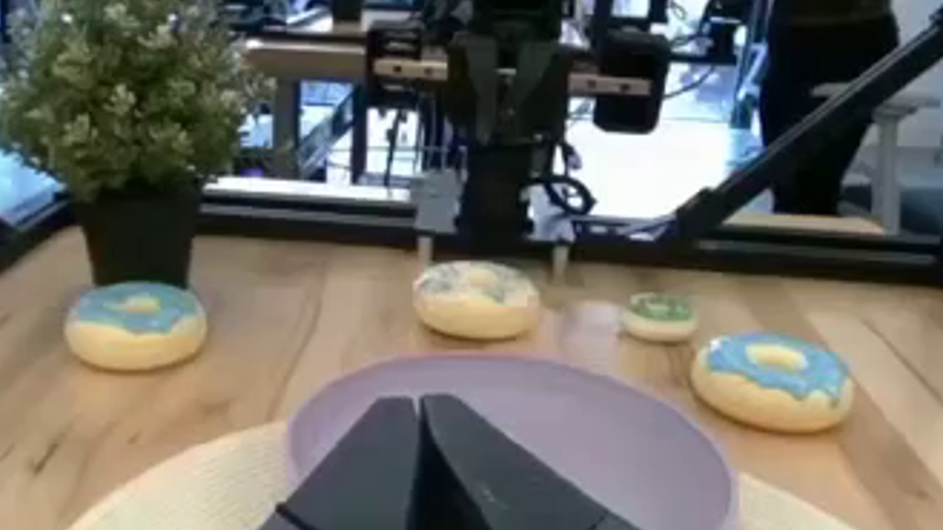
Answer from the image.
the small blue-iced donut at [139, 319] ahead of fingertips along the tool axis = 40 cm
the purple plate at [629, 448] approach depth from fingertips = 30 cm
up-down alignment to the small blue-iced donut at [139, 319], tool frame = down by 15 cm
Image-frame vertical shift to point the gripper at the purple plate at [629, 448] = down
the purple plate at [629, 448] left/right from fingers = right by 13 cm
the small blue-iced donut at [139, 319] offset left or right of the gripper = left by 13 cm
